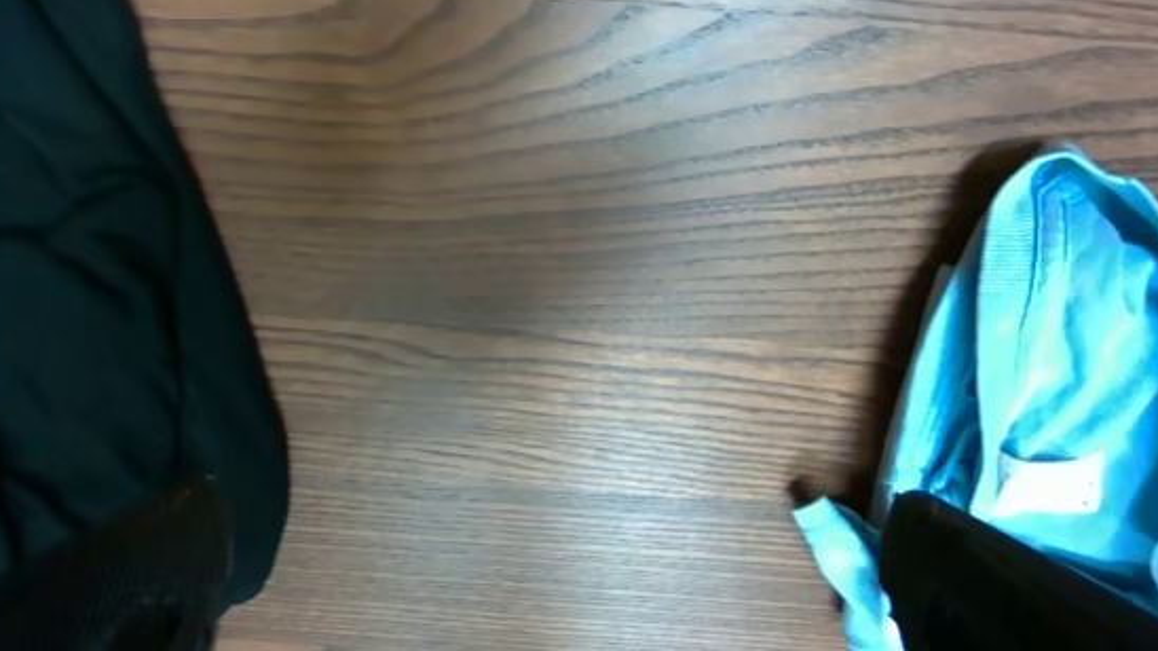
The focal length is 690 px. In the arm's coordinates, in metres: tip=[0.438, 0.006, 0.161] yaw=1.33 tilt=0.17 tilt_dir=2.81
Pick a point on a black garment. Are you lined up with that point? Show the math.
Black garment: at (77, 394)
Going straight down, the gripper lands at: (551, 237)
Offset right in the image ≈ -0.179 m
Offset up in the image ≈ -0.058 m
Image right, in the arm's axes = (cos(yaw), sin(yaw)) = (cos(1.33), sin(1.33)) = (0.238, 0.971)
Image up, in the arm's axes = (-sin(yaw), cos(yaw)) = (-0.971, 0.238)
Move = offset right · image right + offset up · image up = -0.179 · (0.238, 0.971) + (-0.058) · (-0.971, 0.238) = (0.014, -0.188) m
New position = tip + move = (0.438, 0.006) + (0.014, -0.188) = (0.452, -0.182) m
Length of the move = √(0.014² + (-0.188)²) = 0.189 m
Lined up (within 0.02 m)? 0.189 ≥ 0.02, so no
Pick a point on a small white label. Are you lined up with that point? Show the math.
Small white label: at (1044, 485)
Going straight down, the gripper lands at: (551, 237)
Offset right in the image ≈ 0.188 m
Offset up in the image ≈ -0.089 m
Image right, in the arm's axes = (cos(yaw), sin(yaw)) = (cos(1.33), sin(1.33)) = (0.238, 0.971)
Image up, in the arm's axes = (-sin(yaw), cos(yaw)) = (-0.971, 0.238)
Move = offset right · image right + offset up · image up = 0.188 · (0.238, 0.971) + (-0.089) · (-0.971, 0.238) = (0.131, 0.161) m
New position = tip + move = (0.438, 0.006) + (0.131, 0.161) = (0.569, 0.167) m
Length of the move = √(0.131² + 0.161²) = 0.208 m
Lined up (within 0.02 m)? 0.208 ≥ 0.02, so no
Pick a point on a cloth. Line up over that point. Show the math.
Cloth: at (1061, 428)
Going straight down, the gripper lands at: (551, 237)
Offset right in the image ≈ 0.190 m
Offset up in the image ≈ -0.065 m
Image right, in the arm's axes = (cos(yaw), sin(yaw)) = (cos(1.33), sin(1.33)) = (0.238, 0.971)
Image up, in the arm's axes = (-sin(yaw), cos(yaw)) = (-0.971, 0.238)
Move = offset right · image right + offset up · image up = 0.190 · (0.238, 0.971) + (-0.065) · (-0.971, 0.238) = (0.108, 0.169) m
New position = tip + move = (0.438, 0.006) + (0.108, 0.169) = (0.546, 0.175) m
Length of the move = √(0.108² + 0.169²) = 0.201 m
Lined up to begin with (within 0.02 m)? 0.201 ≥ 0.02, so no
